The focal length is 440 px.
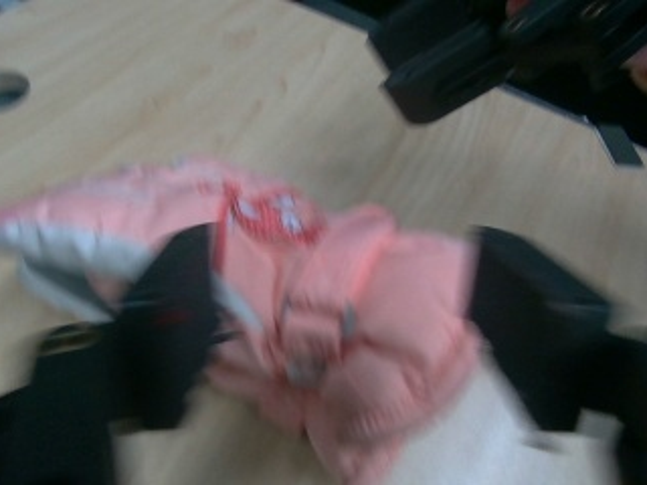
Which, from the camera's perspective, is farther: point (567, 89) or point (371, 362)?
point (567, 89)

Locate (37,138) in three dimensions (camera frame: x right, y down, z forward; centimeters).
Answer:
(-19.9, -7.2, 29.2)

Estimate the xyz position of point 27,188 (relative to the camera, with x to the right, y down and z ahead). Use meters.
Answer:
(-0.189, -0.034, 0.268)

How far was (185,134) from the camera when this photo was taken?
30.9 cm

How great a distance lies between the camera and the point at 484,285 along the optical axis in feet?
0.298

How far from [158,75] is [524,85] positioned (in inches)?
12.13

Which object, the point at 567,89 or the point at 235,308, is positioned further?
the point at 567,89

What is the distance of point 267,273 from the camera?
6.26 inches

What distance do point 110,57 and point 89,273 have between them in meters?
0.267

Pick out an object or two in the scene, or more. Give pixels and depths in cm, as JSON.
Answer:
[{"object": "pink glove", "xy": [300, 304], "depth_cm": 14.8}]

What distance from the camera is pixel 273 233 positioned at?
0.553ft

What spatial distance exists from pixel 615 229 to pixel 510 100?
135 millimetres

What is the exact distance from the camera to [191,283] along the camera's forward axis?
79mm

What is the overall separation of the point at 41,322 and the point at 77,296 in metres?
0.071

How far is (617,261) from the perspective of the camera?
29.0 centimetres

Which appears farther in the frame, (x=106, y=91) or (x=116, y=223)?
(x=106, y=91)

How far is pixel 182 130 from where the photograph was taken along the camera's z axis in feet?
1.020

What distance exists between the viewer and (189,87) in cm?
33.8
